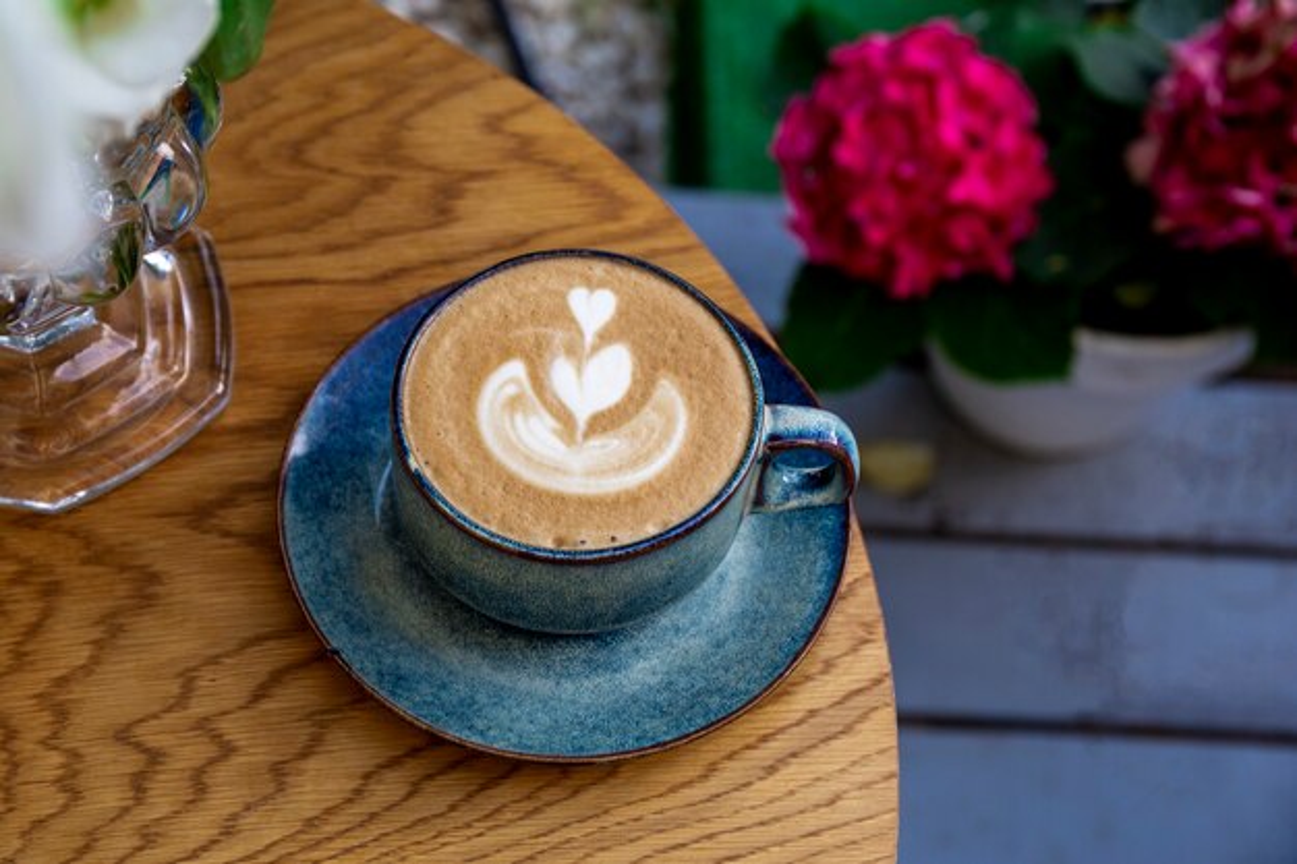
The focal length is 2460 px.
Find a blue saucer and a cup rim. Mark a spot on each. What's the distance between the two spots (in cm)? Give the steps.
Blue saucer: pixel (521, 664), depth ~ 71.2 cm
Cup rim: pixel (601, 552), depth ~ 67.0 cm
Gap in the image plane ~ 4.2 cm
Depth gap = 71.2 - 67.0 = 4.2 cm
Total distance = sqrt(gap in the image plane**2 + depth gap**2) = sqrt(4.2**2 + 4.2**2) = 5.9 cm
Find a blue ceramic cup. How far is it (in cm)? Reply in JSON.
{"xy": [632, 568], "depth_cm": 67.8}
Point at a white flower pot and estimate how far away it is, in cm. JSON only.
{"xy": [1090, 388], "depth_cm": 112.2}
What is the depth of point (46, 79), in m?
0.559
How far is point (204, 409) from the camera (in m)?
0.773
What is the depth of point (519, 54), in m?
1.358
